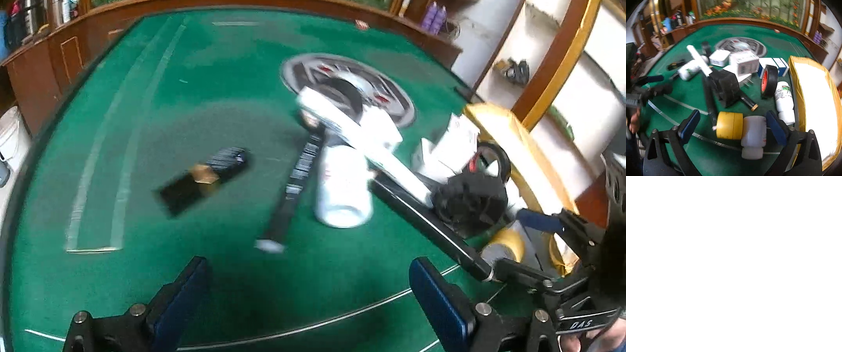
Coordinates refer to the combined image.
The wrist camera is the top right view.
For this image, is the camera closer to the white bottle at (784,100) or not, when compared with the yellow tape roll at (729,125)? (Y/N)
N.

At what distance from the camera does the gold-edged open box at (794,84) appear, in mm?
141 millimetres.

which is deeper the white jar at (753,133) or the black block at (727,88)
The black block.

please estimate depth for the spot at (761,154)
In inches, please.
3.1 inches.

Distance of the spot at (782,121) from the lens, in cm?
8.0 centimetres.

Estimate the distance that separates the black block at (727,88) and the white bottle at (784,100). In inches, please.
3.8 inches.

